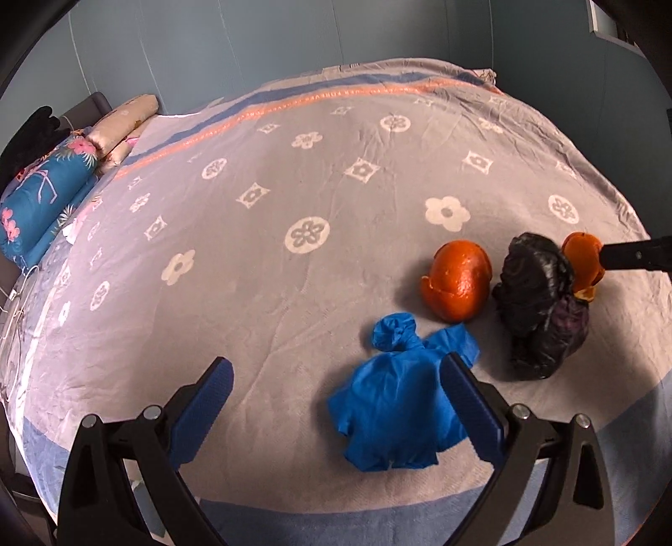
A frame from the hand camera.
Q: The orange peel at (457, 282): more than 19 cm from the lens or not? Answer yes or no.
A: No
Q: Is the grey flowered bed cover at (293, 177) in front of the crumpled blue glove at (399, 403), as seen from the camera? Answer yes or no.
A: No
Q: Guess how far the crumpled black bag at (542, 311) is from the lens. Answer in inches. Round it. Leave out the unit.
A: 4
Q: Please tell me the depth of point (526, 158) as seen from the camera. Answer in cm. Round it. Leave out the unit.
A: 25
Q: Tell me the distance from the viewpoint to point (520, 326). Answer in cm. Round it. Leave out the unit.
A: 12
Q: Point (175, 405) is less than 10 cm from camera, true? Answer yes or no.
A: Yes
